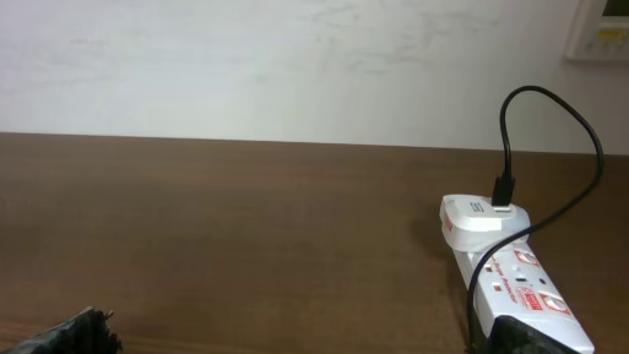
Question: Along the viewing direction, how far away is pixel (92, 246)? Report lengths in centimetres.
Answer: Somewhere near 39.0 cm.

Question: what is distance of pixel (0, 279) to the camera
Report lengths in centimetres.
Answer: Around 34.3 cm.

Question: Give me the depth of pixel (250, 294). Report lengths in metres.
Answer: I'd estimate 0.340 m.

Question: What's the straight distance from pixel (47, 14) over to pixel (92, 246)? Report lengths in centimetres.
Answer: About 38.2 cm, straight-line.

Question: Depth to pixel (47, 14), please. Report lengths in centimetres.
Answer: I'd estimate 55.7 cm.

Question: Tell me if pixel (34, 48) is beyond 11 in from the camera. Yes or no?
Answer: Yes.

